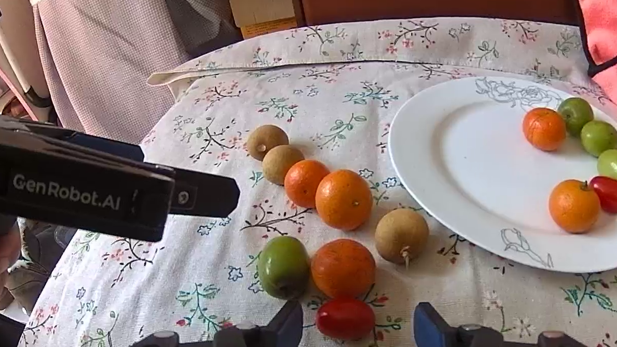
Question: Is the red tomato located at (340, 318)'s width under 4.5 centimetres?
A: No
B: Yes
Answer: B: Yes

